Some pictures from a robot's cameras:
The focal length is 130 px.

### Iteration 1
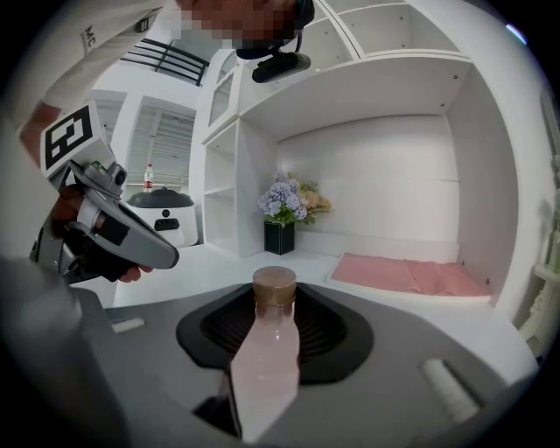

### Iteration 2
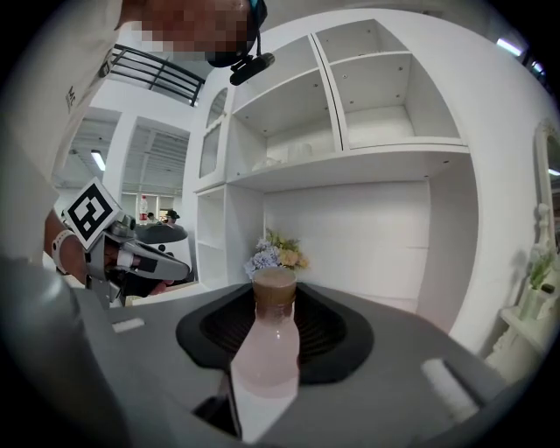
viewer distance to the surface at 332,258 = 58.6 centimetres
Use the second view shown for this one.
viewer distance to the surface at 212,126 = 63.8 centimetres
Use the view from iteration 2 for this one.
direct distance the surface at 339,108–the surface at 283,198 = 48.9 centimetres
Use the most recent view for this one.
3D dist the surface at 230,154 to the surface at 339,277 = 77.2 centimetres
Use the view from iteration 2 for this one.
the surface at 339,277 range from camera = 56.6 centimetres
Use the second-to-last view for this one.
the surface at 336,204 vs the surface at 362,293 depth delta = 27.7 centimetres
